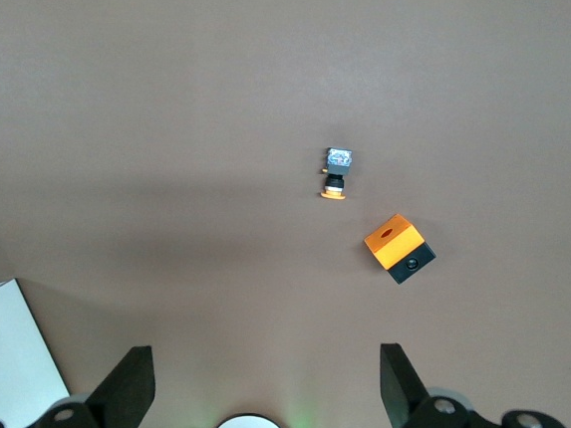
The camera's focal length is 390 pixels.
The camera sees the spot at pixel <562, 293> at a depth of 663mm.
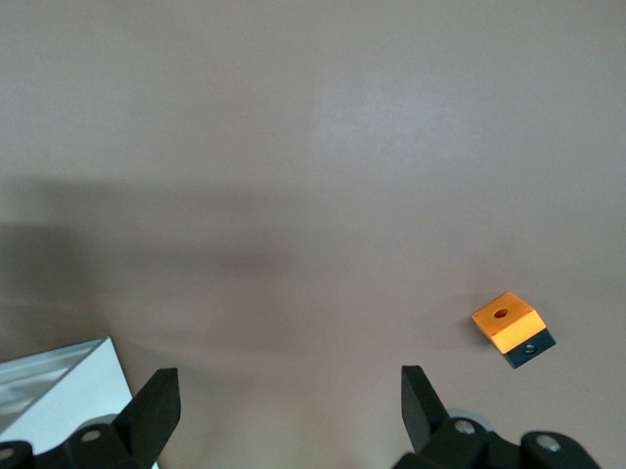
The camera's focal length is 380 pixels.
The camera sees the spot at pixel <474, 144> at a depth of 548mm.
